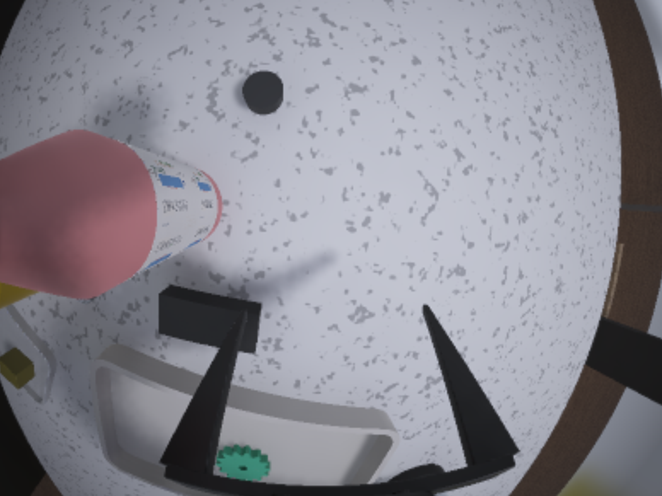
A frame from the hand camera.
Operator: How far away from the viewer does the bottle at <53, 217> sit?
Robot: 4.5 cm
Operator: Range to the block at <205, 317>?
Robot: 18.1 cm
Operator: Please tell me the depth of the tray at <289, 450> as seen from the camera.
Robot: 23.5 cm
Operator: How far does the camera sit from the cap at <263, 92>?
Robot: 16.9 cm
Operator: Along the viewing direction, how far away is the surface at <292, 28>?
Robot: 17.7 cm
